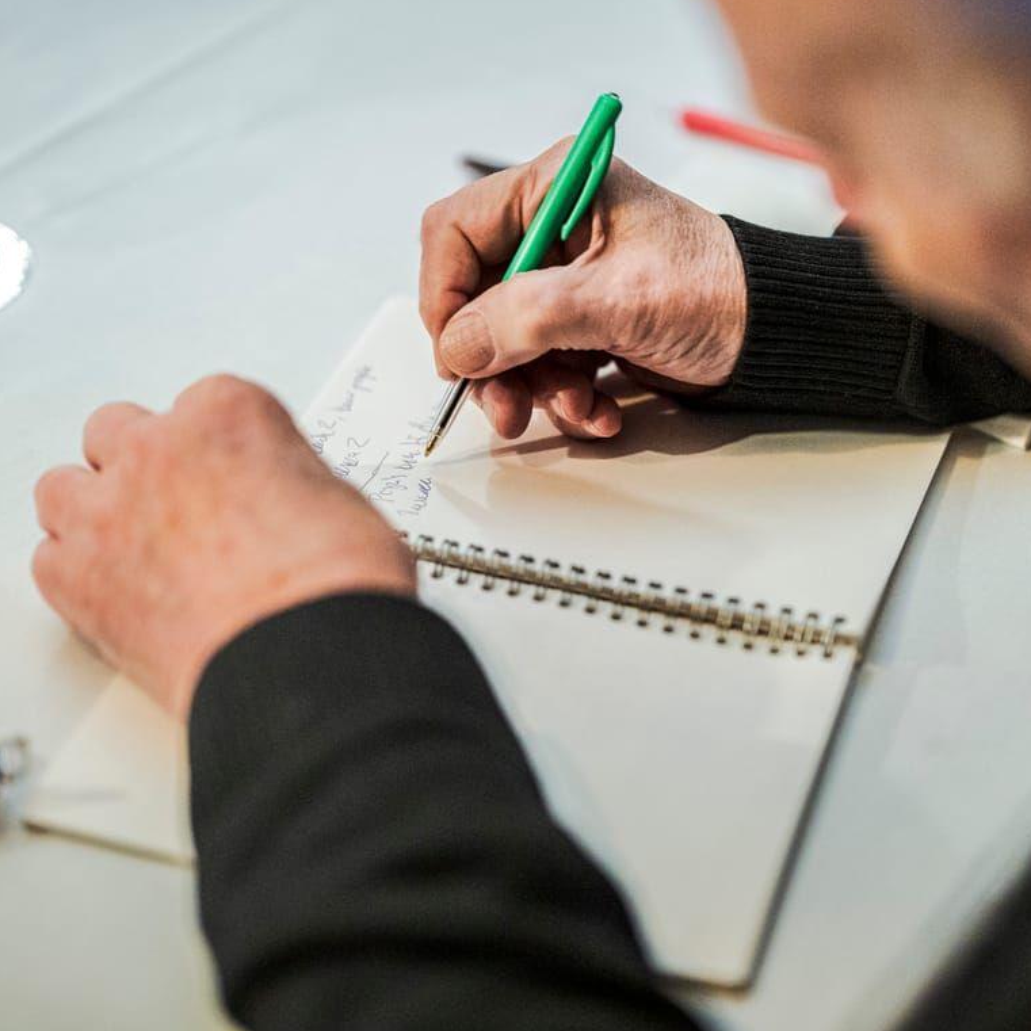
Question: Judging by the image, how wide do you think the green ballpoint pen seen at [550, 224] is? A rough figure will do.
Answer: 0.01 metres

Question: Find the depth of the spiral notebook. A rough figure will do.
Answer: 0.67 metres

